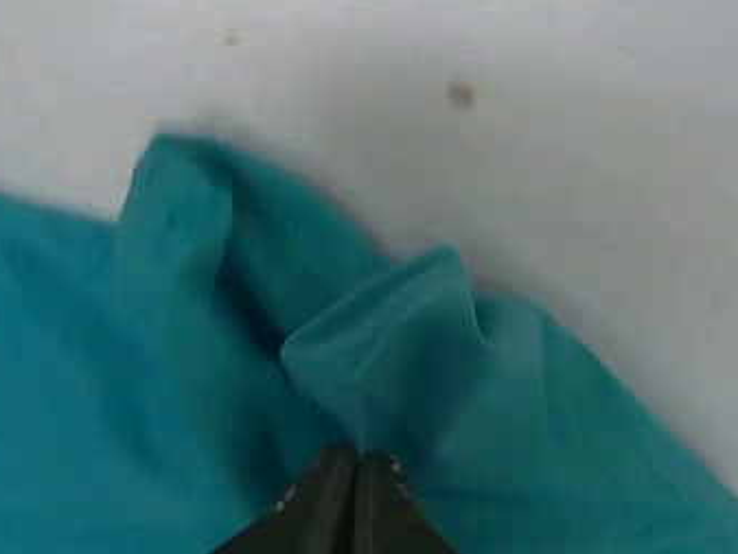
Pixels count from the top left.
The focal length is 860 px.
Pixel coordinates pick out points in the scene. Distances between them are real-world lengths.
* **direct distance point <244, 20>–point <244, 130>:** 2.5 centimeters
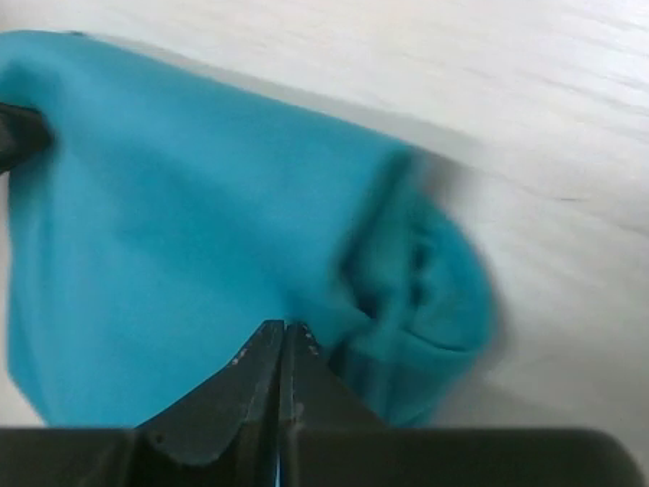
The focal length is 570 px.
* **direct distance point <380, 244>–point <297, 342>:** 3.0 centimeters
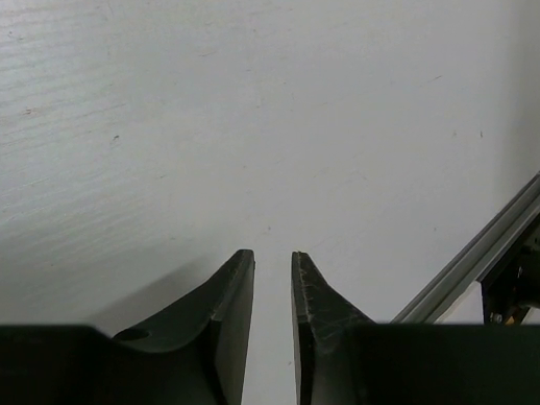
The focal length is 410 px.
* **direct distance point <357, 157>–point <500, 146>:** 22.7 centimeters
